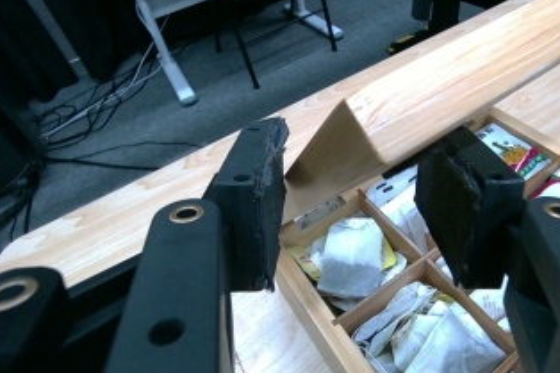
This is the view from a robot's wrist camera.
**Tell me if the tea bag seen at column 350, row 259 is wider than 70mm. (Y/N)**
N

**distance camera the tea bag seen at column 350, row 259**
25.9cm

